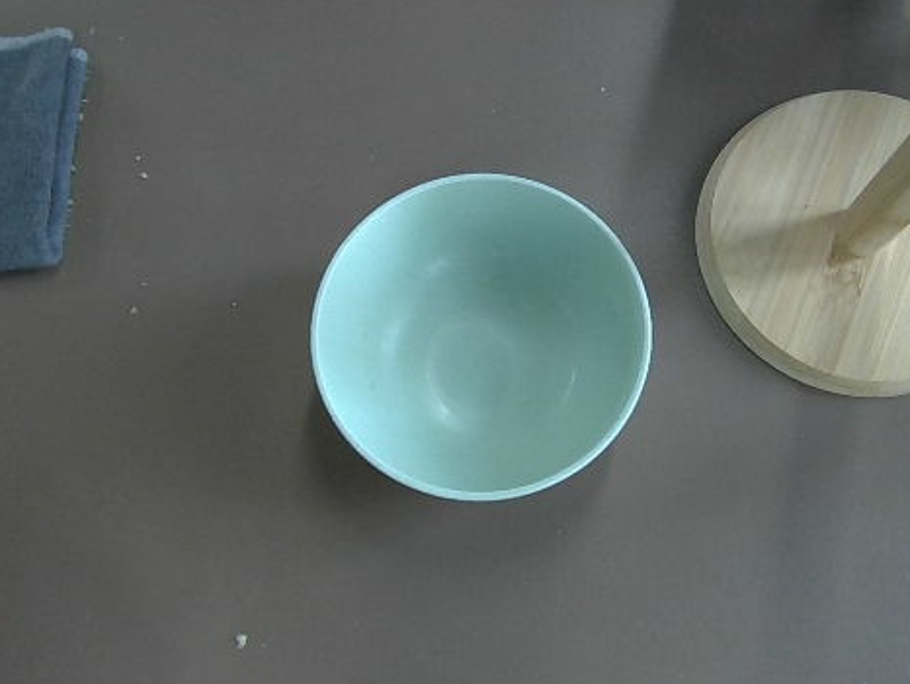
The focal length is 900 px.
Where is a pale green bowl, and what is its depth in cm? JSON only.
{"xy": [481, 333], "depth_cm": 40.6}
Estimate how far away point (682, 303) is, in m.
0.419
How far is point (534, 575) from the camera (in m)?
0.385
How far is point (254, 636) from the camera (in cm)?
37.8
